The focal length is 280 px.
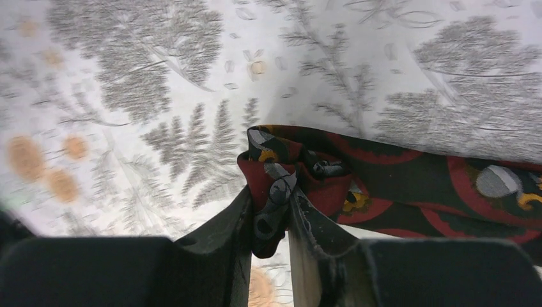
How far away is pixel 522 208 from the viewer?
14.5 cm

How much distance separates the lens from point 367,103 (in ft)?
0.53

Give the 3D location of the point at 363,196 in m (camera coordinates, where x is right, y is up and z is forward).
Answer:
(0.056, -0.025, 0.170)

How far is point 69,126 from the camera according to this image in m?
0.21

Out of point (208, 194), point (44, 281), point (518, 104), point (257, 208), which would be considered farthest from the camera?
point (208, 194)

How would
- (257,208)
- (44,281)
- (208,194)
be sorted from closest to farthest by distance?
1. (44,281)
2. (257,208)
3. (208,194)

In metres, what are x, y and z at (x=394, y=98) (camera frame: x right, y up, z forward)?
(0.069, 0.033, 0.157)

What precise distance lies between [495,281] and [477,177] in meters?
0.15

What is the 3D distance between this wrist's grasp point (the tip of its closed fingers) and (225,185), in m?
0.06

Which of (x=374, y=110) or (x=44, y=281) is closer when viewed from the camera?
(x=44, y=281)

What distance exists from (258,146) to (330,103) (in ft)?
0.19

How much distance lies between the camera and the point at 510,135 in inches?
5.85

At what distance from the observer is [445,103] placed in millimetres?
152

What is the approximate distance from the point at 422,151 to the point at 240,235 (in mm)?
126

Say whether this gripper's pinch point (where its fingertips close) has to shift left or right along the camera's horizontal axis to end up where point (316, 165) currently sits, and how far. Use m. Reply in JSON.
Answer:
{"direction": "right", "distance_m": 0.023}

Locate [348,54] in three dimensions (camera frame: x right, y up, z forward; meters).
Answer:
(0.043, 0.059, 0.158)

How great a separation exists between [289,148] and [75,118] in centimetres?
17.6

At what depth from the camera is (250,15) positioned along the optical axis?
16.5 cm

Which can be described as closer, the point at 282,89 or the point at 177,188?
the point at 282,89

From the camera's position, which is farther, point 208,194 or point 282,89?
point 208,194

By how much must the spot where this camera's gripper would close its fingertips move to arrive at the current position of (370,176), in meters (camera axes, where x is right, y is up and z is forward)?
(0.058, 0.007, 0.015)

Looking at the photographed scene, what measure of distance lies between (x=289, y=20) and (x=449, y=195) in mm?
135

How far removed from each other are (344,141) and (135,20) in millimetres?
158

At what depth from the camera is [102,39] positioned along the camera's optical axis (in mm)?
190

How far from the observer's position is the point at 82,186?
0.731ft

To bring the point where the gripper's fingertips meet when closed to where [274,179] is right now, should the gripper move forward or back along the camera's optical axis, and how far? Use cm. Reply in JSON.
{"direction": "back", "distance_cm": 2.5}

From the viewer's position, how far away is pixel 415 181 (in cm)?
15.8
